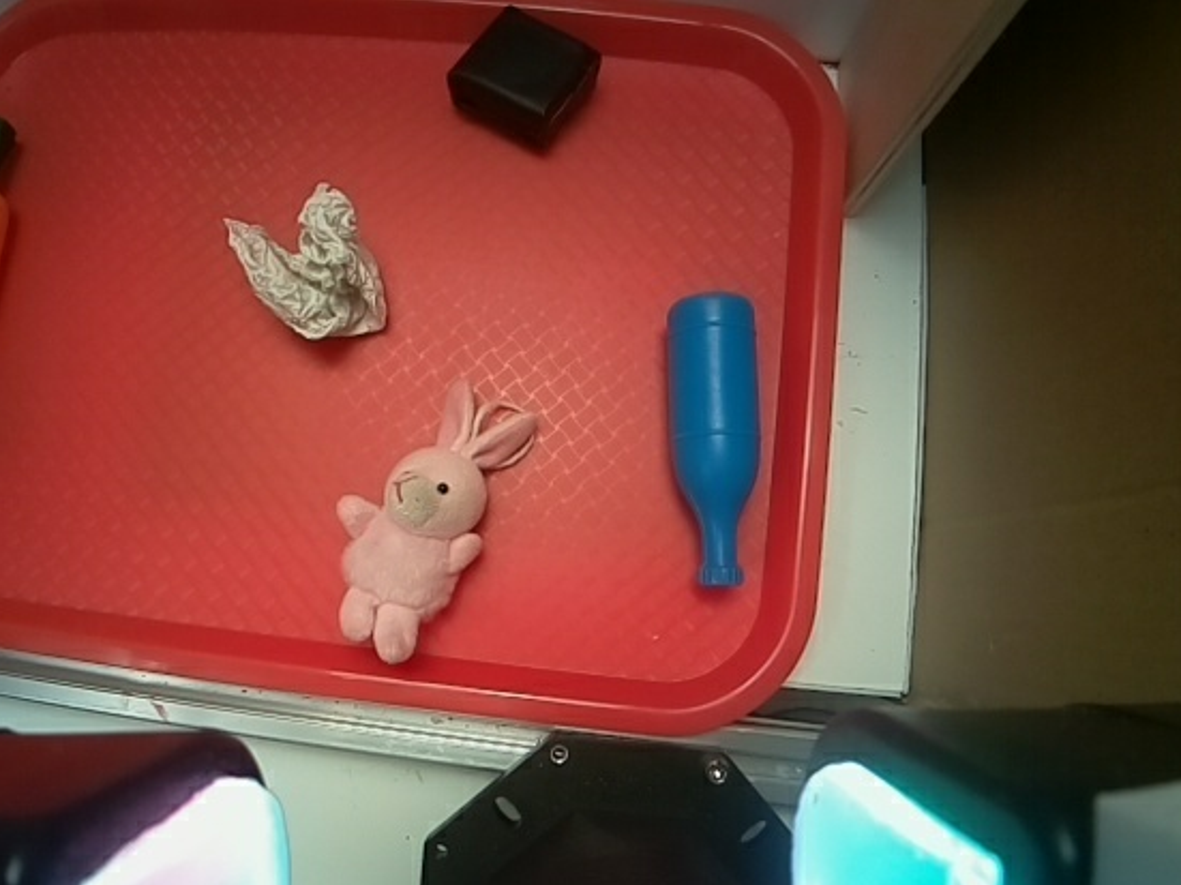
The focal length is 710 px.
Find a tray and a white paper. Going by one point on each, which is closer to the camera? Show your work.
Tray: pixel (121, 601), depth ~ 29.1 cm
White paper: pixel (314, 262), depth ~ 26.1 cm
Depths: 26.1 < 29.1
Closer: white paper
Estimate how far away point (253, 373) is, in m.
0.30
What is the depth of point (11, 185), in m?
0.31
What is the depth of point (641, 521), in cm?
28.7
